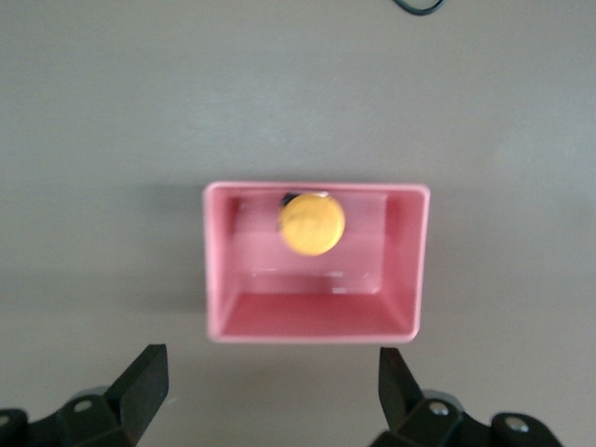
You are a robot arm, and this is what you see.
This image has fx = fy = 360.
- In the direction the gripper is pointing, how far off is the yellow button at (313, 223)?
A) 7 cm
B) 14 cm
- A)
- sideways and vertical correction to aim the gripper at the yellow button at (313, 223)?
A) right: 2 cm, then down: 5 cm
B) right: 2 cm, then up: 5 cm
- B)
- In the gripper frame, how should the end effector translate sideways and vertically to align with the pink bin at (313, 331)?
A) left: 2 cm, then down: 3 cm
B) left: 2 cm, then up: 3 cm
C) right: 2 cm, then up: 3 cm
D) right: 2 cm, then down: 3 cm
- D)
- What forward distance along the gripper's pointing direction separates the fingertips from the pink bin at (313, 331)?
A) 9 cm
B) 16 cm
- A)
